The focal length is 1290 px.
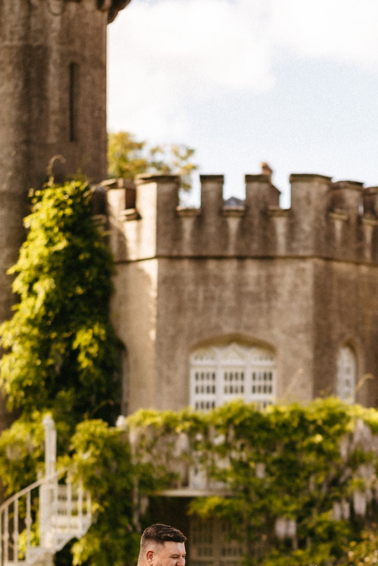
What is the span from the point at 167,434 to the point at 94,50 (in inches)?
280

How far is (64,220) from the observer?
68.0 ft

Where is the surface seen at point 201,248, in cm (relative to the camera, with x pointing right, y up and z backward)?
(20, 54, -2030)

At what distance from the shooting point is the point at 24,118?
2155cm

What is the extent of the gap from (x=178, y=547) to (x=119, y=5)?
1769cm

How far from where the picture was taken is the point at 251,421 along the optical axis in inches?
742

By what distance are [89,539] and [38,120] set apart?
713 cm

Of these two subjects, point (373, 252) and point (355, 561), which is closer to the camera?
point (355, 561)

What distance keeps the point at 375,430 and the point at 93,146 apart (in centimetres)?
689

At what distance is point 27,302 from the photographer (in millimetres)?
20462

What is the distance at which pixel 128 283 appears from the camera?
813 inches

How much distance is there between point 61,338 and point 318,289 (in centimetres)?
413

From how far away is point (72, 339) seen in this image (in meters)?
20.6

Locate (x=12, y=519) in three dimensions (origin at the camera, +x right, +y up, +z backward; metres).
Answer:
(-2.83, -3.77, -20.40)

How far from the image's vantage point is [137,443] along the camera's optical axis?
62.2ft

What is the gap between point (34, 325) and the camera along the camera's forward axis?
20.4 metres

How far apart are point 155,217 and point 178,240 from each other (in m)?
0.49

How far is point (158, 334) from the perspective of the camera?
2011cm

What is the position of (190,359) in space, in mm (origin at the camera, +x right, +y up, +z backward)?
(26, -1196, -20192)

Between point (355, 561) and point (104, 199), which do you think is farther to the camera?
point (104, 199)
